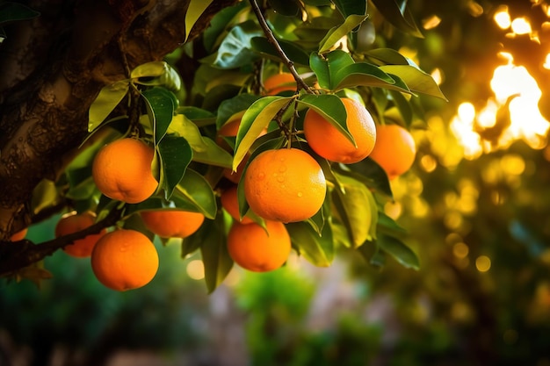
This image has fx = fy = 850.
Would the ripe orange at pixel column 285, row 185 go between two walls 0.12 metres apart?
Yes.

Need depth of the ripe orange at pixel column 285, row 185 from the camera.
Roughly 27.3 inches.

